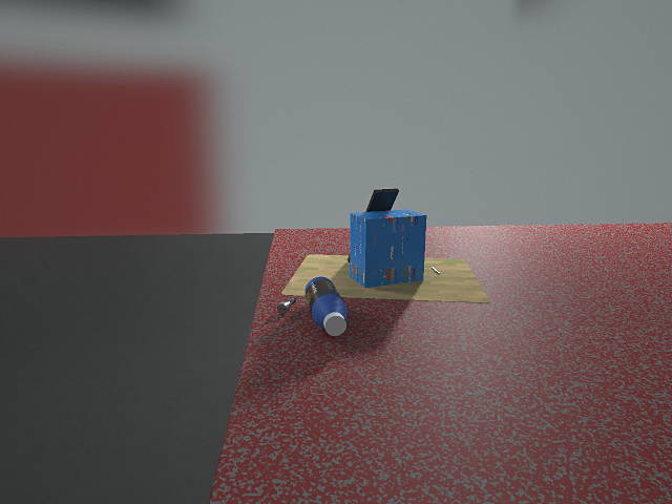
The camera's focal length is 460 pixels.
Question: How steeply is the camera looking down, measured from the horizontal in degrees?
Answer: 14 deg.

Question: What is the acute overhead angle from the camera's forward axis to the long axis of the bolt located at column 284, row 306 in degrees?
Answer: 20 deg.

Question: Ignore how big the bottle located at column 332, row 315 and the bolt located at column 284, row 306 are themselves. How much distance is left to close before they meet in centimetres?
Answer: 1.9 cm.

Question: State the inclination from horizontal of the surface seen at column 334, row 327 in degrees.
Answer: 90 deg.

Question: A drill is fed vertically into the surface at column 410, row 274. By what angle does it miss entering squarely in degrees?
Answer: 90 deg.

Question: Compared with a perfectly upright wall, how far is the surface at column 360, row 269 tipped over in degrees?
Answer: 0 deg.

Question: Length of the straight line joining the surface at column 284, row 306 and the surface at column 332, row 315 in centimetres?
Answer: 13.0 cm.

